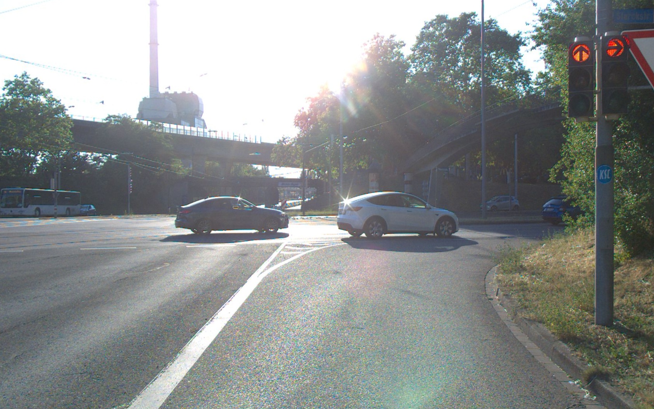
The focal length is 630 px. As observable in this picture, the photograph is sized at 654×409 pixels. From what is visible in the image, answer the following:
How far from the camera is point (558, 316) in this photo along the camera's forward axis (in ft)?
21.8

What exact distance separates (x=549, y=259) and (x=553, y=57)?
151 inches

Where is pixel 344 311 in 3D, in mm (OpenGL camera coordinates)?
(237, -1382, -8524)

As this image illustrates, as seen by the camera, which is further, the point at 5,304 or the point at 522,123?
the point at 522,123

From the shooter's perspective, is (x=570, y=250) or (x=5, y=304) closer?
(x=5, y=304)

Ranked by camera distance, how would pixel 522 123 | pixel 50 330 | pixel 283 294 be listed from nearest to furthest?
pixel 50 330 < pixel 283 294 < pixel 522 123

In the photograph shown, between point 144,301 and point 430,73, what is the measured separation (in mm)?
66384

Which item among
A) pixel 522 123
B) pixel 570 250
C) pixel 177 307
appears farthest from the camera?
pixel 522 123

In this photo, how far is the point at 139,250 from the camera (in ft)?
58.8

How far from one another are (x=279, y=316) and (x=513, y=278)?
4673 millimetres

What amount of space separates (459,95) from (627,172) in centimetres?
6416

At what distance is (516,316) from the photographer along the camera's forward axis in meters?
8.20

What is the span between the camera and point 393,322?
7669 millimetres

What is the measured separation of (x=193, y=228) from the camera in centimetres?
2422

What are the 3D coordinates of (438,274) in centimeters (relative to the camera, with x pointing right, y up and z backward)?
(225, -134, -1261)

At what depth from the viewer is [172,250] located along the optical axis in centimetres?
1795

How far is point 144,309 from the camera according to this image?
863cm

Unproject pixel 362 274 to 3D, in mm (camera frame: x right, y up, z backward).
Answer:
(703, -1316, -12361)

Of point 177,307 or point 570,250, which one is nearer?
point 177,307

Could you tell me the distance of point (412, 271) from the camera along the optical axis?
1299 centimetres

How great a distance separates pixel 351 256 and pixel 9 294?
8.24 meters

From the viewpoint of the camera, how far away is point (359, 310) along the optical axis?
27.8ft

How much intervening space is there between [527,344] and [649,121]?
493 centimetres
